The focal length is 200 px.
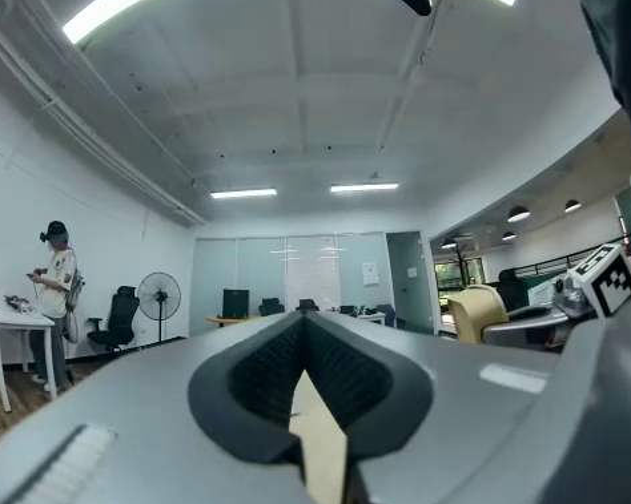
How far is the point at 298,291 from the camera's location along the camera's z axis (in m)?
4.410

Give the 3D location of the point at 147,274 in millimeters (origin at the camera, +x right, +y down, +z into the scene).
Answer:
(-3174, 544, 3163)

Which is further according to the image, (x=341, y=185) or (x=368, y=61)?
(x=341, y=185)

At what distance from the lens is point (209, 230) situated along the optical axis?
4.654m

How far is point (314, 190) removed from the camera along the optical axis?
4.860 meters

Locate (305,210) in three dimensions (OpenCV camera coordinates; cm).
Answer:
(-24.2, -99.8, 477.3)

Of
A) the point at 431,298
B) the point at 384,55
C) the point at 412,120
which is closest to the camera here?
the point at 384,55

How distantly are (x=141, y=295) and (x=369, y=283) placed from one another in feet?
14.871

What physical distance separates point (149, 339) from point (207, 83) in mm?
4604

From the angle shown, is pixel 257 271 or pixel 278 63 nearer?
pixel 278 63

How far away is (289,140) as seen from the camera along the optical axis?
3.357 meters

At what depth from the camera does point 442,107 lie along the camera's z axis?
252.3 centimetres

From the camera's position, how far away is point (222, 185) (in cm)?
443.5

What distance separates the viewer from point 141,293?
2.923 meters

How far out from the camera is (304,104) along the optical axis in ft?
8.493

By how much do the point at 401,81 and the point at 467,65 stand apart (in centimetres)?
106.3

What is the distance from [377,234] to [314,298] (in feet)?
6.783

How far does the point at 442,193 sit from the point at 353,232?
2.293 m

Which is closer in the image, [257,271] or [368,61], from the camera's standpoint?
[368,61]

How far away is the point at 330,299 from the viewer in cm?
438.1

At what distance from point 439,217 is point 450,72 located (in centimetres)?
308.2

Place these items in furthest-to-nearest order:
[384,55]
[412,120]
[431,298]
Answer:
1. [431,298]
2. [412,120]
3. [384,55]

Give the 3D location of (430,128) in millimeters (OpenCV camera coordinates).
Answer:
(2216, -2252, 3038)
